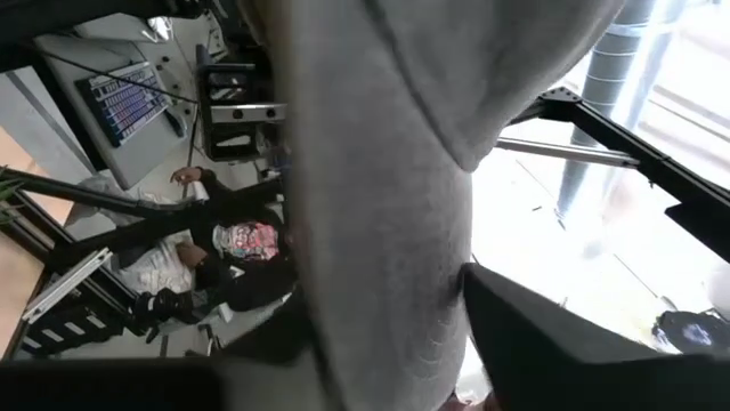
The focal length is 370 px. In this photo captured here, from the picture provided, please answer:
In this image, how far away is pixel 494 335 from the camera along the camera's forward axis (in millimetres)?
85

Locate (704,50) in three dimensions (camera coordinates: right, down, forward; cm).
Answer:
(144.3, -67.9, 157.1)

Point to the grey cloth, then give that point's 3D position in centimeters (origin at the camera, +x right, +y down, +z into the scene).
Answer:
(388, 194), at (0.5, -0.3, 8.3)

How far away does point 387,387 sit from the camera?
3.68 inches

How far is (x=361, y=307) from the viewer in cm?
8.4

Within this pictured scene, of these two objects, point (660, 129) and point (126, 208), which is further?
point (660, 129)

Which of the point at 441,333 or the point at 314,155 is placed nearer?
the point at 314,155

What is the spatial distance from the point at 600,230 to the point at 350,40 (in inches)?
111.12

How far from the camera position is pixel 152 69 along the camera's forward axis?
1198 millimetres

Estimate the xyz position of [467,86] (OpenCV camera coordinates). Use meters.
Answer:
(0.024, -0.029, 0.088)

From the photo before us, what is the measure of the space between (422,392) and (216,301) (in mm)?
840

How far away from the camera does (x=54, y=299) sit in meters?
0.613

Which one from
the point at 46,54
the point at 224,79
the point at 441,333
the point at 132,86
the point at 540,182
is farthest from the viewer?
the point at 540,182

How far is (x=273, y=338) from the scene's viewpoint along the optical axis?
64mm

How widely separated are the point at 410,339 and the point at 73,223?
863mm

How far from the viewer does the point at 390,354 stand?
0.091 metres

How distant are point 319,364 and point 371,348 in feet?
0.066

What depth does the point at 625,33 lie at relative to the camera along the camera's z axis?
1.366 meters
